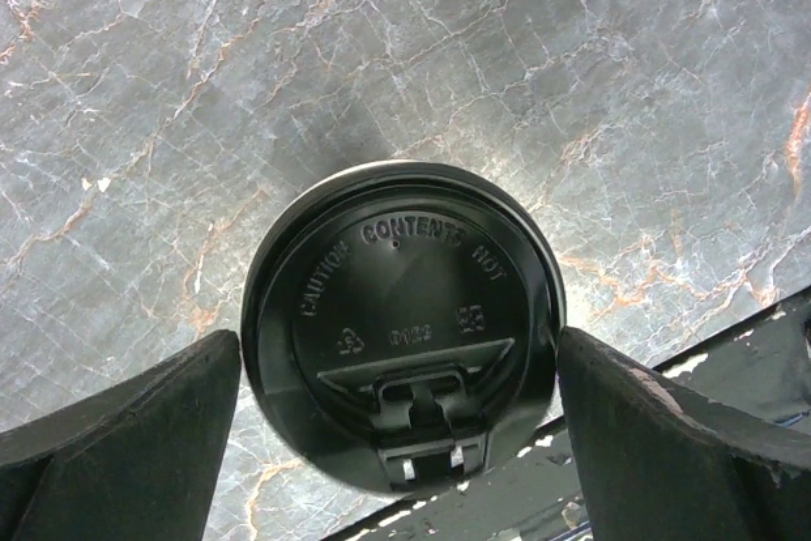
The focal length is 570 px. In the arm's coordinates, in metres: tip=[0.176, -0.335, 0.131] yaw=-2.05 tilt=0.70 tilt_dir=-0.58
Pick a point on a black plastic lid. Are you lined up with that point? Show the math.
Black plastic lid: pixel (404, 314)
Going straight down, the gripper lands at: (396, 344)
Error right in the picture ≈ 0.002 m
Error up in the picture ≈ 0.009 m
Picture right, in the arm's axes = (cos(yaw), sin(yaw)) = (cos(-2.05), sin(-2.05)) = (-0.461, -0.887)
Picture up, in the arm's axes = (-sin(yaw), cos(yaw)) = (0.887, -0.461)
Move = error right × picture right + error up × picture up = 0.002 × (-0.461, -0.887) + 0.009 × (0.887, -0.461) = (0.007, -0.006) m
New position = tip + move = (0.176, -0.335) + (0.007, -0.006) = (0.183, -0.341) m
Distance to move = √(0.007² + (-0.006)²) = 0.009 m
Lined up (within 0.02 m)? 0.009 < 0.02, so yes
